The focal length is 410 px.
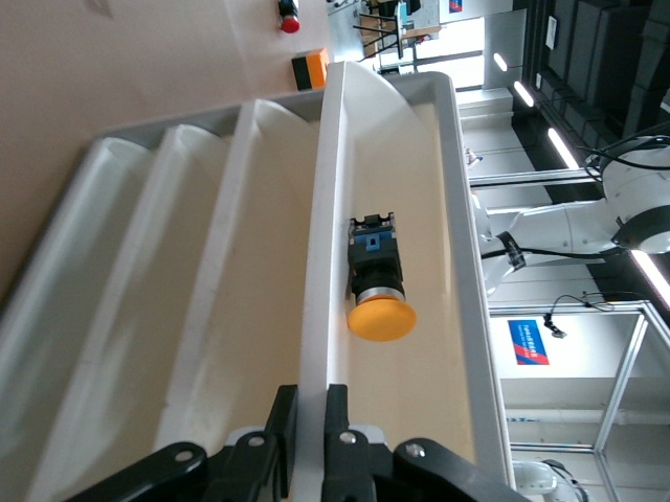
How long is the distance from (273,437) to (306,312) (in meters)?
0.054

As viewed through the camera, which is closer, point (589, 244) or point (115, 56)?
point (115, 56)

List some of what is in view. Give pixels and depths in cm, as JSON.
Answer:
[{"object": "button", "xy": [379, 288], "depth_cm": 18.7}]

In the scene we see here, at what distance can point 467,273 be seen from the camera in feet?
0.622

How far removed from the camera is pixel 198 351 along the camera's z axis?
0.639 ft

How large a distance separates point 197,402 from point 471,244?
0.151 metres

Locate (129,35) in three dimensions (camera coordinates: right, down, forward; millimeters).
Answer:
(-199, -210, 382)

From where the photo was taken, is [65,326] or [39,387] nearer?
[39,387]

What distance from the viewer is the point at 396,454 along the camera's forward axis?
0.361 ft

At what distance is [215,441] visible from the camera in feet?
0.660

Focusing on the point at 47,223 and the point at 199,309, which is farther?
the point at 47,223

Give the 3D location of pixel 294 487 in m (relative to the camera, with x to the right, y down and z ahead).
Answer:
(-0.014, 0.076, 0.132)

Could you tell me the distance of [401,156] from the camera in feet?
0.882

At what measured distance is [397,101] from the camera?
0.854ft

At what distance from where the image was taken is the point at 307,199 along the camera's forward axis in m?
0.303

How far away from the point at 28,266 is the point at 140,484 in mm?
244

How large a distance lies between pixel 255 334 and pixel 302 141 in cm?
14.2

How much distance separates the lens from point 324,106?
0.743 feet
